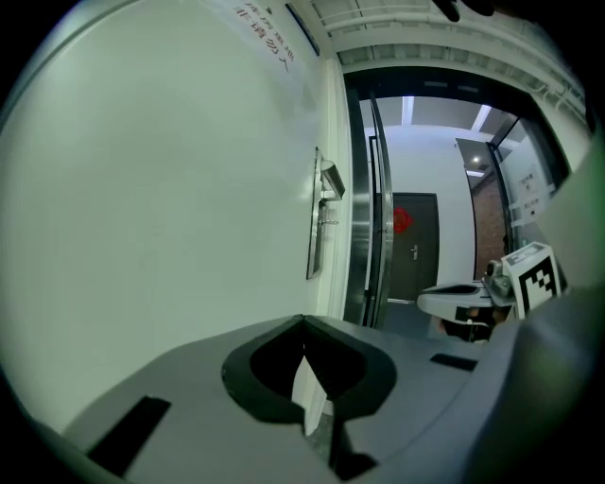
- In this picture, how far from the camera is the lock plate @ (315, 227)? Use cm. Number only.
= 32.3
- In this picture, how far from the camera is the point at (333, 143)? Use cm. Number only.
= 40.9
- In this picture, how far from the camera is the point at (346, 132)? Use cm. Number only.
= 45.6
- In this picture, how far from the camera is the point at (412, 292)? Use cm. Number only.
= 246.2
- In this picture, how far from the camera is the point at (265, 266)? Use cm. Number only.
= 19.9
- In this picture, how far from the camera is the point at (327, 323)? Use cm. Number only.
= 9.0
